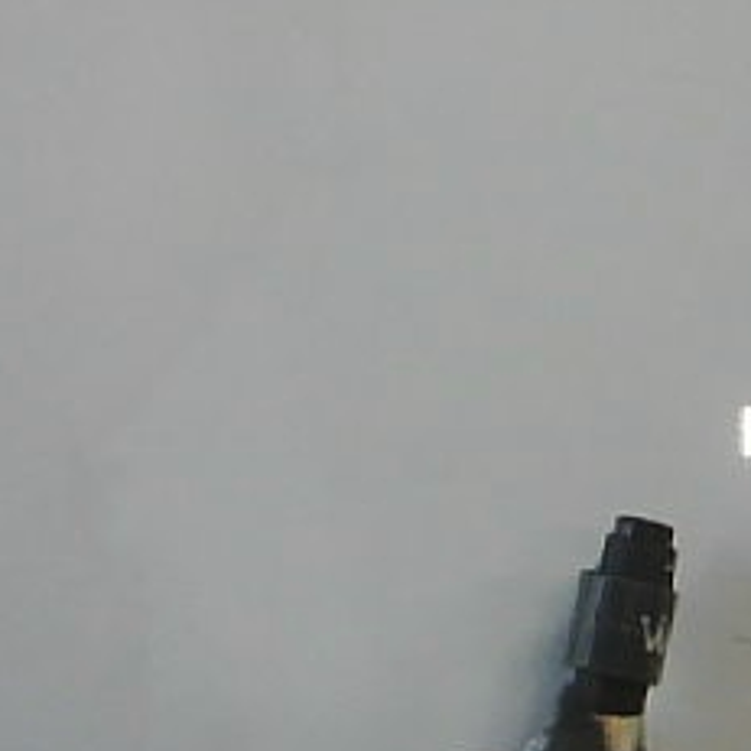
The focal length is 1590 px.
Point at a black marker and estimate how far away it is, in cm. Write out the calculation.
Pixel: (625, 632)
Opposite edges: (574, 624), (666, 644)
Apparent size = √((666 − 574)² + (644 − 624)²) = 94 px
True size ≈ 2.0 cm
Depth = focal length × true size / apparent size = 1590 × 2.0 / 94 = 33.8 cm
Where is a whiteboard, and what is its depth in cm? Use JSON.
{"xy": [92, 290], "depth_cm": 36.9}
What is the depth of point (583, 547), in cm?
35.9
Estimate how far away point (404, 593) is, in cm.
36.1
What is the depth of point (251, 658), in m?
0.362
